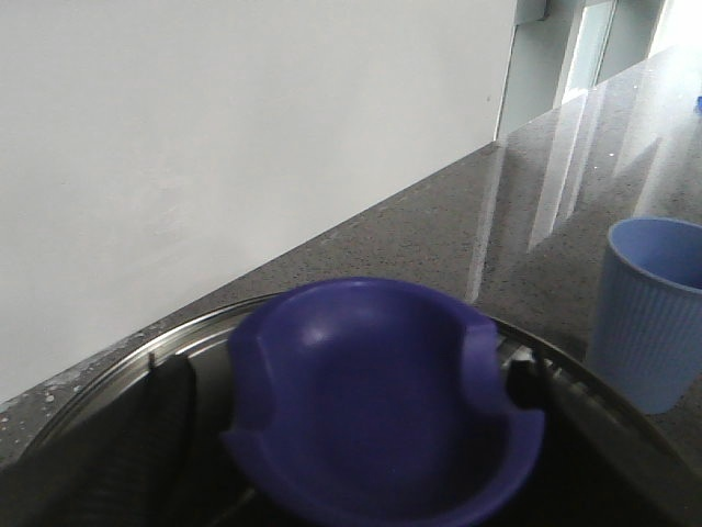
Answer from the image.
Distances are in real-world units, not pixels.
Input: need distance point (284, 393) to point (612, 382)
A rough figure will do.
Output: 33 cm
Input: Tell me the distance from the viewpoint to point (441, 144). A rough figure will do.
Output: 62 cm
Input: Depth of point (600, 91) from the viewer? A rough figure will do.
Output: 95 cm
